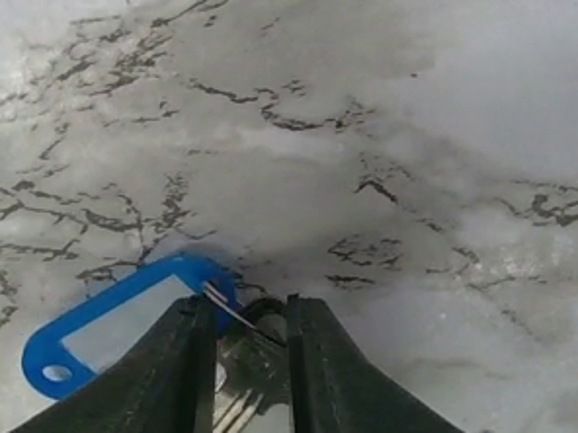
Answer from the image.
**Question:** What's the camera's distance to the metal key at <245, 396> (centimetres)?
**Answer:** 16.2 cm.

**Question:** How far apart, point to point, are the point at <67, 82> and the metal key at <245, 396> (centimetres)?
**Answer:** 7.4 cm.

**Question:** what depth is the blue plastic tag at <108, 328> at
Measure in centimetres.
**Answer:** 16.1 cm.

